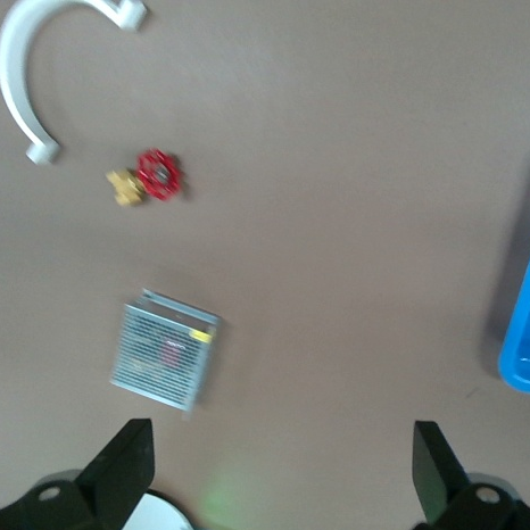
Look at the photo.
The silver grille box is how far from the camera? A rough figure will do. Write numbers in words.
Fifty centimetres
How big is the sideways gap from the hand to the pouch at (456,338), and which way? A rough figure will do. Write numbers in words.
Not in the image
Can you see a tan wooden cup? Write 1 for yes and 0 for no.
0
